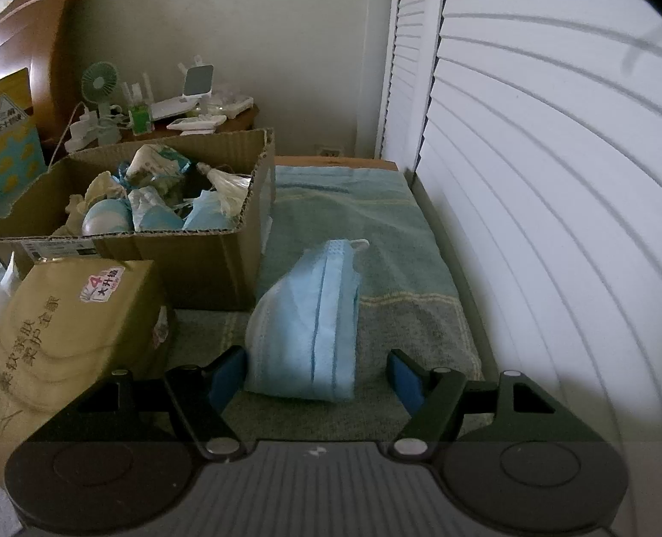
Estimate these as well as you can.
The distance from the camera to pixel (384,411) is 14.5 cm.
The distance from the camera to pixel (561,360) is 12.1 cm.
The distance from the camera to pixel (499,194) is 19.0 cm.
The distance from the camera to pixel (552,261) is 13.6 cm.
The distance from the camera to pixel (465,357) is 17.2 cm.
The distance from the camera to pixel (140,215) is 20.3 cm.
